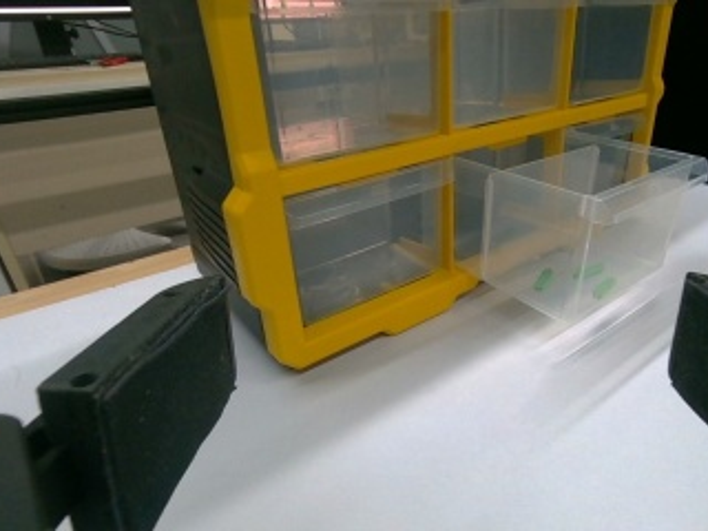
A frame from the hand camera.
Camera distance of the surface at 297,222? 246 mm
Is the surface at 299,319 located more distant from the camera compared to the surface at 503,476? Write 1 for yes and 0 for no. 1
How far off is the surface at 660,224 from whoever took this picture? 291 mm
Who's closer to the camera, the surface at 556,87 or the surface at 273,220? the surface at 273,220
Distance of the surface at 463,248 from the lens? 325 mm
